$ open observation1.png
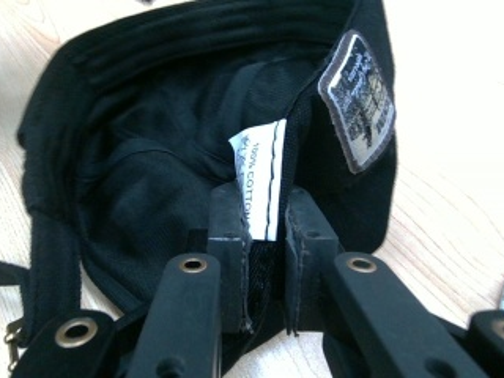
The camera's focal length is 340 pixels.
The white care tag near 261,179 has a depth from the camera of 3.6 inches.
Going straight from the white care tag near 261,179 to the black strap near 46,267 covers 4.1 inches.
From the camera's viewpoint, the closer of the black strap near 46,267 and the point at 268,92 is the black strap near 46,267.
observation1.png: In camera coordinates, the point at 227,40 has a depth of 8.2 inches.
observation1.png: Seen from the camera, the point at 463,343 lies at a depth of 2.3 inches.
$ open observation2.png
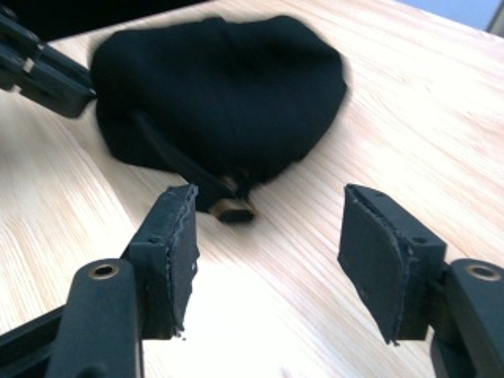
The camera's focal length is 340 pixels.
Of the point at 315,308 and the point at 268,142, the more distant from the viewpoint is the point at 268,142.
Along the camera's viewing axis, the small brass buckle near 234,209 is 8.3 inches out.
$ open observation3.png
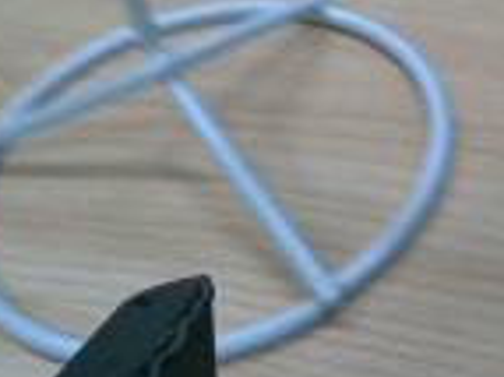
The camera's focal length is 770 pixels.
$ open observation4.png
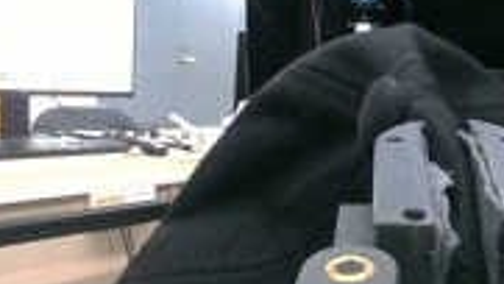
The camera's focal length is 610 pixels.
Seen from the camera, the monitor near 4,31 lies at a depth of 67.9 inches.
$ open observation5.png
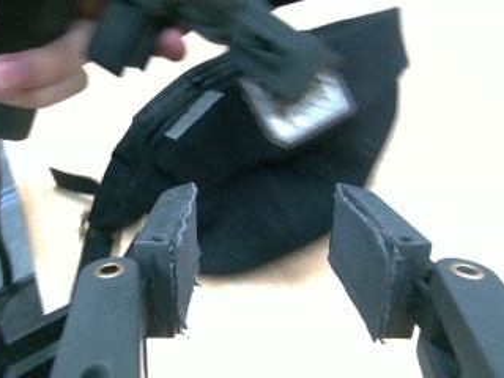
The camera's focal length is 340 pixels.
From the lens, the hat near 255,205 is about 8.9 inches away.
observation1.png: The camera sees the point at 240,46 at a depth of 8.4 inches.
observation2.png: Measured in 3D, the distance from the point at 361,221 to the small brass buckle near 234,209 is 4.9 inches.
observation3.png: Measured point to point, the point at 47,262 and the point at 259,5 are 4.3 inches apart.
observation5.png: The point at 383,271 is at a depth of 2.9 inches.
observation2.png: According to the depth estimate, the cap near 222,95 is 8.6 inches from the camera.
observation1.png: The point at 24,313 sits 5.0 inches from the camera.
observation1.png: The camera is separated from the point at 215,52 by 8.4 inches.
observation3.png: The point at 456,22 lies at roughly 9.3 inches from the camera.
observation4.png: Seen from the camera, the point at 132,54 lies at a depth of 74.6 inches.
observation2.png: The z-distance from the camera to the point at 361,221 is 3.6 inches.
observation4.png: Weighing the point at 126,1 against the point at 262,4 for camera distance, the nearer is the point at 262,4.
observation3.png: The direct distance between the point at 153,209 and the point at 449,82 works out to 3.5 inches.
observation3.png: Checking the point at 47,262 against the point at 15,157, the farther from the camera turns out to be the point at 15,157.
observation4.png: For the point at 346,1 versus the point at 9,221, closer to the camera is the point at 9,221.
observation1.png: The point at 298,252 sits 3.0 inches from the camera.
